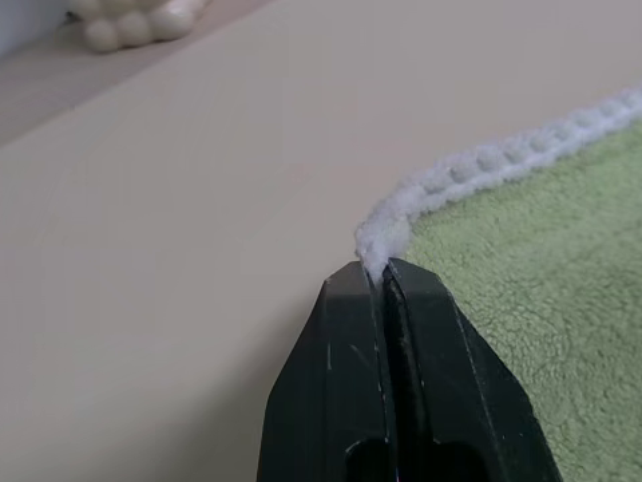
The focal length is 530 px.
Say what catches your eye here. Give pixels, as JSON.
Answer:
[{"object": "white edging", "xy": [500, 155]}]

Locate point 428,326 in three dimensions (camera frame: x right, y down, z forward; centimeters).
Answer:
(1.5, 1.2, 7.1)

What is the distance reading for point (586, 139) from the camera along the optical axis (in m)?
0.133

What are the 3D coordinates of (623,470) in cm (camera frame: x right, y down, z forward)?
(5.0, 3.8, 8.6)

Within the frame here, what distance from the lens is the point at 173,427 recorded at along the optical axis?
0.138 meters

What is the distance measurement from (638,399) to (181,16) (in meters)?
0.383

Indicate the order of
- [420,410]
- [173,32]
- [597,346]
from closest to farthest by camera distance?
[420,410]
[597,346]
[173,32]

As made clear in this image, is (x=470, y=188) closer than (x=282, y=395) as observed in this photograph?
No

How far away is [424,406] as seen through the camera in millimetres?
61

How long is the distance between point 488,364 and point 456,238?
0.171 ft

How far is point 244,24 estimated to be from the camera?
363 millimetres

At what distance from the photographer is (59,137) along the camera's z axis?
30.0 cm

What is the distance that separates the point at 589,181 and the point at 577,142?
0.012m

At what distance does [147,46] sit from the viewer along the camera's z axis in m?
0.376

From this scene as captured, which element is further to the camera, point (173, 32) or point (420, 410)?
point (173, 32)

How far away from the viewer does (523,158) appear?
0.126 metres

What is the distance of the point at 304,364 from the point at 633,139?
11.7 cm

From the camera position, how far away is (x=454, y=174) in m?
0.122
